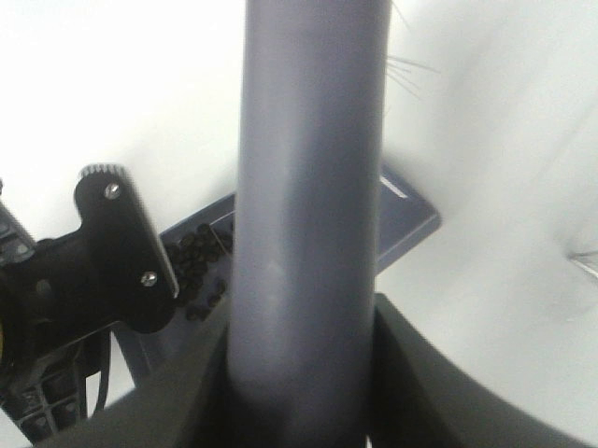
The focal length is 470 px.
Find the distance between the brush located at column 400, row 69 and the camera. Around 291 millimeters
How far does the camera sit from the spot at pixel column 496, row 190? Around 278 millimeters
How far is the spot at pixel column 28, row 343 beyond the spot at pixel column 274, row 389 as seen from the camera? Around 101 millimeters
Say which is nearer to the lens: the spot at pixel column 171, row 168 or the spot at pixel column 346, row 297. The spot at pixel column 346, row 297
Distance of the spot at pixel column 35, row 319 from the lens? Around 192 millimeters
